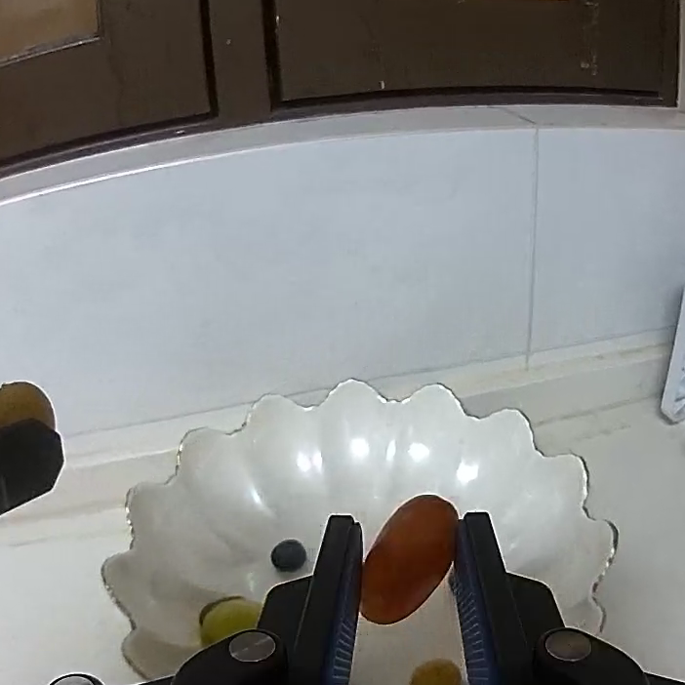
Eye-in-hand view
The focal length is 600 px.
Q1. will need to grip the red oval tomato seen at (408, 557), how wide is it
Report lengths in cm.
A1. 1.7 cm

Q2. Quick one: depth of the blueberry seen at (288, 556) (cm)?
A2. 36.5 cm

